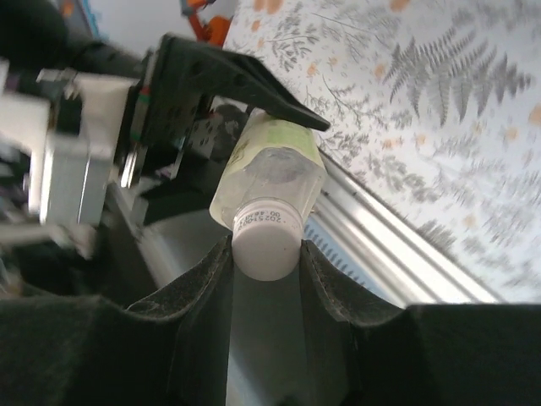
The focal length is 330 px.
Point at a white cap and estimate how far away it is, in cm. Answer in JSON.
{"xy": [267, 226], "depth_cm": 13.2}
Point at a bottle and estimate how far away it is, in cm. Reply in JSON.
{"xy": [273, 178], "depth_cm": 16.8}
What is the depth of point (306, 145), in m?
0.18
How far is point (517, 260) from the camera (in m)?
0.33
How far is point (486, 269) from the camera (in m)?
0.35
